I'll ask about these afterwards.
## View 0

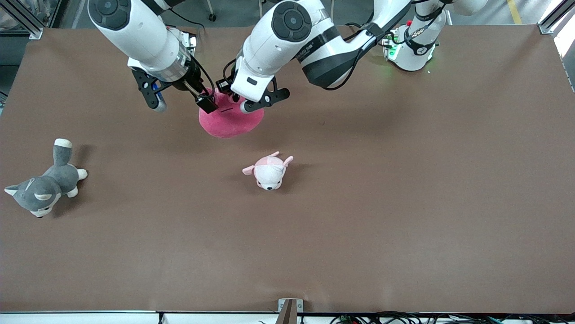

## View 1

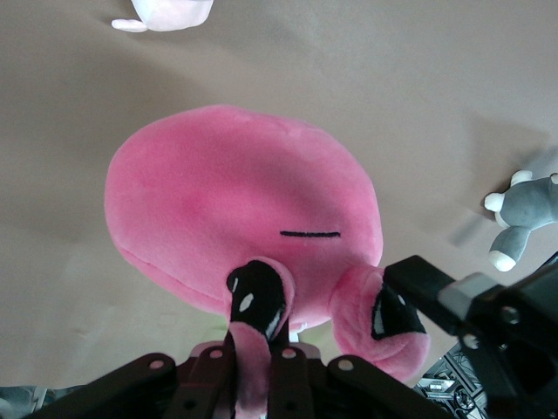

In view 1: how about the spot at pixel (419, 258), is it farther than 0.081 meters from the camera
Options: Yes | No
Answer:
Yes
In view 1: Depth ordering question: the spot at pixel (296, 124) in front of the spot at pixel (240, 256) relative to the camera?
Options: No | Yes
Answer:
No
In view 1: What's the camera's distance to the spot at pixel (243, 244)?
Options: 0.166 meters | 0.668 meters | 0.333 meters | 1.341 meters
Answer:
0.166 meters
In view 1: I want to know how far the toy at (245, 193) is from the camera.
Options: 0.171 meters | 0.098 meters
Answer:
0.171 meters
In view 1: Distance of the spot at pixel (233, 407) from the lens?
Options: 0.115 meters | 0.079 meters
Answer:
0.115 meters
